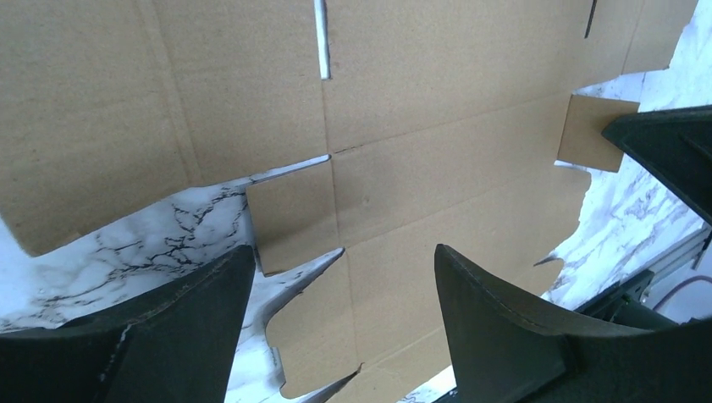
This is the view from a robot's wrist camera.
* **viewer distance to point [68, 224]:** 11 cm
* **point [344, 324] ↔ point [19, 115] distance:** 16 cm
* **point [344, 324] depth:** 20 cm
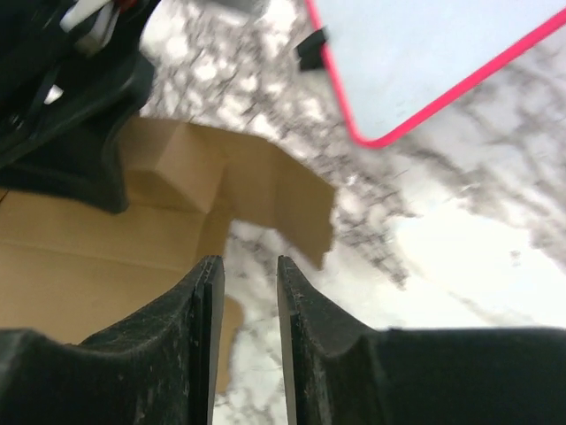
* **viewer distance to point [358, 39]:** 30 cm
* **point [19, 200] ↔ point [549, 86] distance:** 46 cm
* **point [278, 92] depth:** 34 cm
